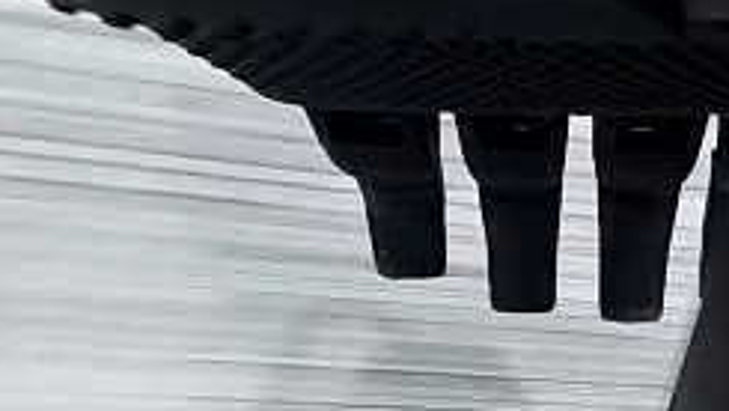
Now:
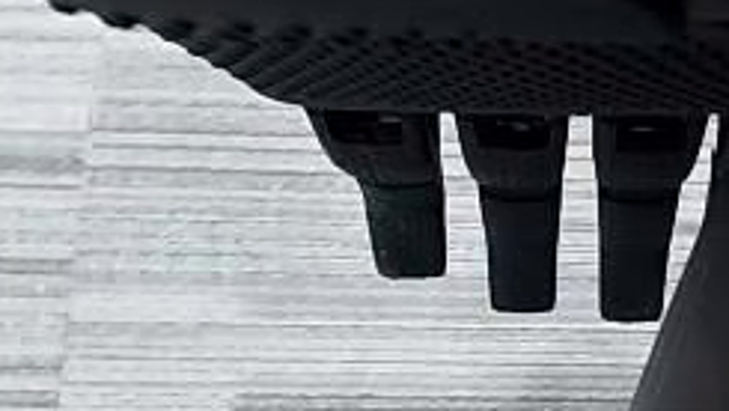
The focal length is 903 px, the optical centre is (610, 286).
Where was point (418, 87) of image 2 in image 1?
on the gripper
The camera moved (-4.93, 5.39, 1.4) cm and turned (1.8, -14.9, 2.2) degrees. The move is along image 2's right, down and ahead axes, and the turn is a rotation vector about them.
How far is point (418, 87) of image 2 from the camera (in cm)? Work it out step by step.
Same point in image 1: it moves with the camera, so can't triangulate
Estimated depth ~ 8.3 cm
